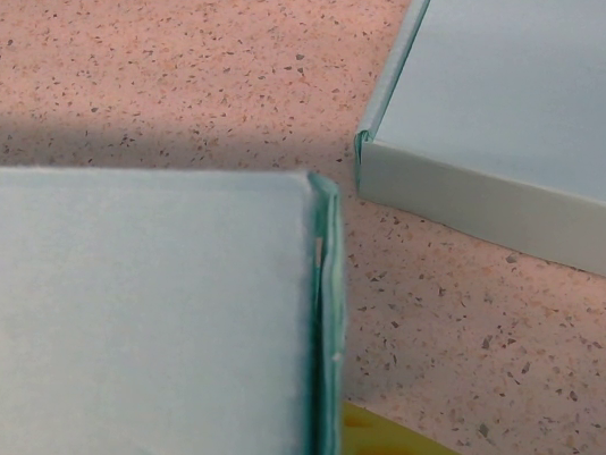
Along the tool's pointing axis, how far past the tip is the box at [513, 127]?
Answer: Estimated 9.1 cm.
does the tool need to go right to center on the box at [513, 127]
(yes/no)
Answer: Yes.
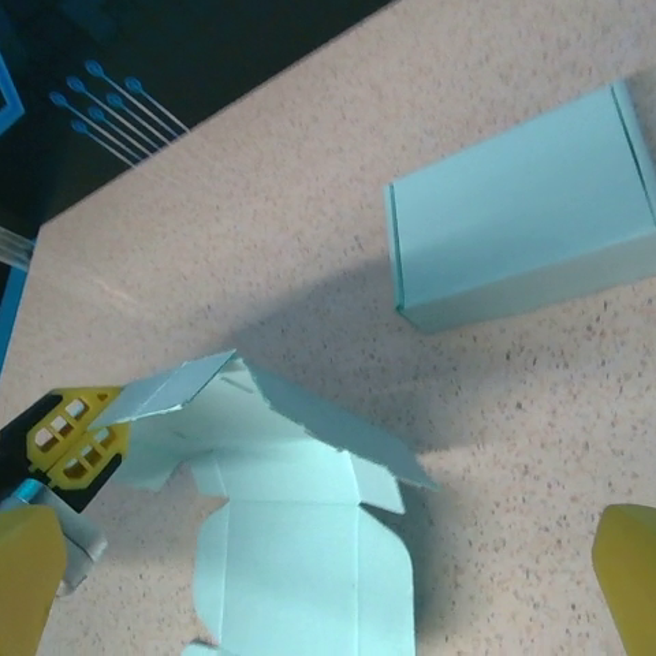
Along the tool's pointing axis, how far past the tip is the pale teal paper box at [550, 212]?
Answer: Estimated 22.8 cm.
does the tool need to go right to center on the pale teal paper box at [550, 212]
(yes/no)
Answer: Yes.
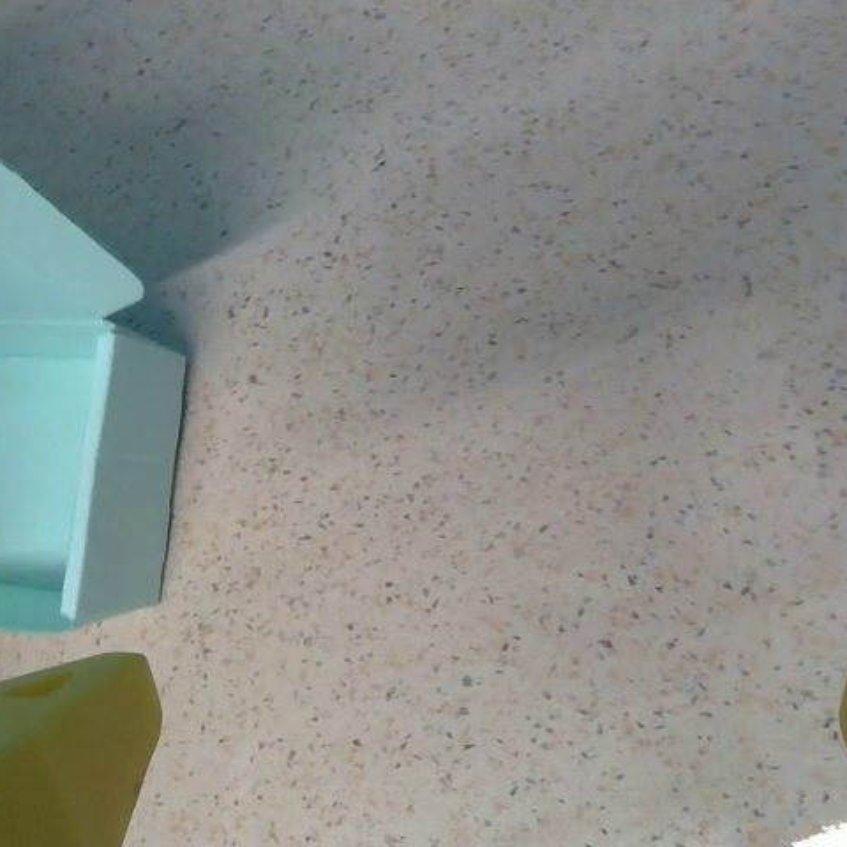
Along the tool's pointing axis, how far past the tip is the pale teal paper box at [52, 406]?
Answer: Estimated 20.3 cm.
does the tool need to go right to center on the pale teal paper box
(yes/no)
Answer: No.
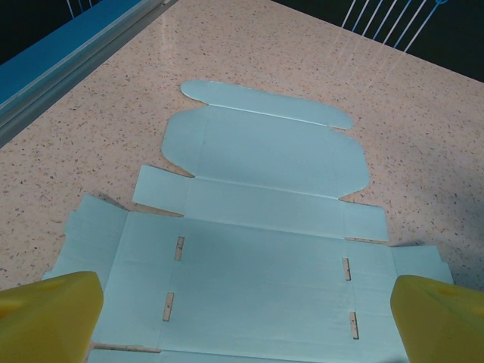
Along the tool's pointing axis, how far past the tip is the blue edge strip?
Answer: Estimated 29.2 cm.
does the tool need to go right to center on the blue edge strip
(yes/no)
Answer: No.
